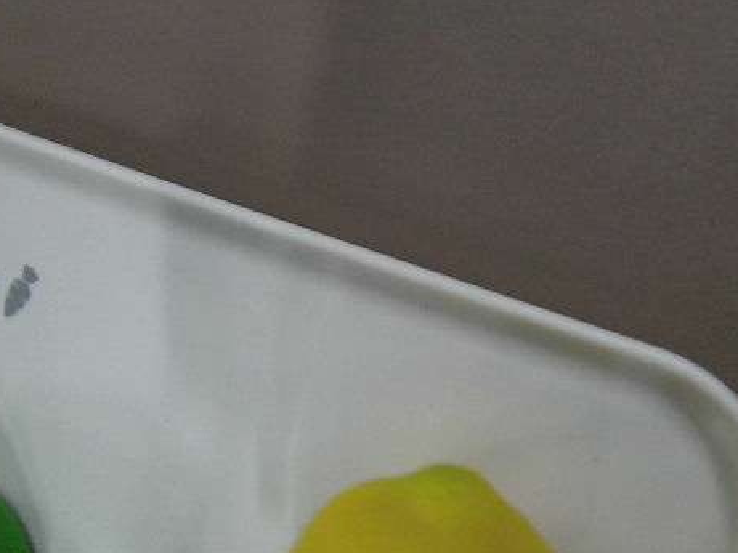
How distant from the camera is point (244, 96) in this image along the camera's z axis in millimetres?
181

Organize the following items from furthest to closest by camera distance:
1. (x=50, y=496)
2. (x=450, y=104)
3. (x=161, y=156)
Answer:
(x=50, y=496)
(x=161, y=156)
(x=450, y=104)

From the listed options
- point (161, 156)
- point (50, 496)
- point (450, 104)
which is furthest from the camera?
point (50, 496)

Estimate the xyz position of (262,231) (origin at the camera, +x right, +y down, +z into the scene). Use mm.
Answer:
(-26, -11, 179)

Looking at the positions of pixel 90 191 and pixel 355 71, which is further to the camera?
pixel 90 191

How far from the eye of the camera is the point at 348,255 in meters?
0.17

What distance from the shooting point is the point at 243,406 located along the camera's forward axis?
0.619ft

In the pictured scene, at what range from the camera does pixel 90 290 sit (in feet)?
0.66

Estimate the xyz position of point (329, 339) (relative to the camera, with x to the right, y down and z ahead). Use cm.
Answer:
(-1.0, 1.5, 17.9)

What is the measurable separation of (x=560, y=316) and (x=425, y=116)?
0.05 metres

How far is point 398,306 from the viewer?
0.17m

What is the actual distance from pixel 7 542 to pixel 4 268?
7.6 centimetres

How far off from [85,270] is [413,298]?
9.2 centimetres

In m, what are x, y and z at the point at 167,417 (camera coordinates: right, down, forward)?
(-0.054, 0.038, 0.196)

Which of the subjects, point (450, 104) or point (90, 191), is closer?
point (450, 104)

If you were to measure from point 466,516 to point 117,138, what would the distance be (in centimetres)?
12.9

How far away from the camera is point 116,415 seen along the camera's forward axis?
0.661ft

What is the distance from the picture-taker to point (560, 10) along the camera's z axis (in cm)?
15.6

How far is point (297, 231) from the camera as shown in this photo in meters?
0.17

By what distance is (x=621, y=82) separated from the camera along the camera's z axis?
6.07 inches

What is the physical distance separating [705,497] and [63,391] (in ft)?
0.54
